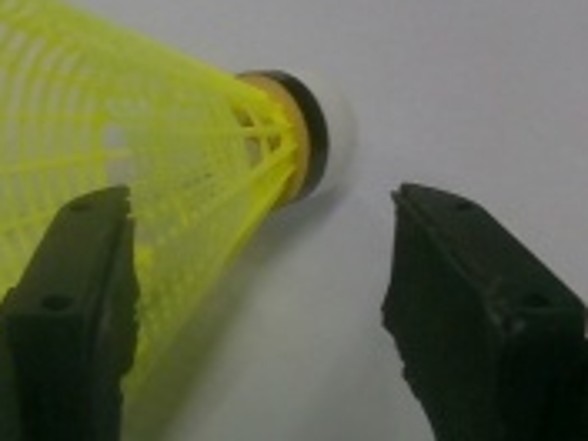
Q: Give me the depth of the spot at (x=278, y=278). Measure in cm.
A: Roughly 14.4 centimetres
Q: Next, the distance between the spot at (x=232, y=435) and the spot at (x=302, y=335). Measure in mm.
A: Roughly 24 millimetres
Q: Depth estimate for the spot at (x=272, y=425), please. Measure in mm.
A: Roughly 128 millimetres
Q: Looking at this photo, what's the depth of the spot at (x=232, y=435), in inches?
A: Roughly 4.9 inches
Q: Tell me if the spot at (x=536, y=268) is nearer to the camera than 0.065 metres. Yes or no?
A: No
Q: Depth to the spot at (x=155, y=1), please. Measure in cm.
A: Roughly 17.6 centimetres
